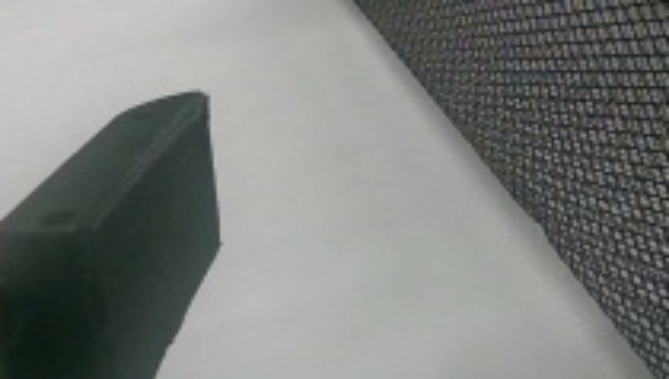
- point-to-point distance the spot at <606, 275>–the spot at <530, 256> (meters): 0.02
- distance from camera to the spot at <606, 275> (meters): 0.20
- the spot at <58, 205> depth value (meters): 0.08
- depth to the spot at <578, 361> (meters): 0.18
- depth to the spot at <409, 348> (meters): 0.18
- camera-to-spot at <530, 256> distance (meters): 0.21
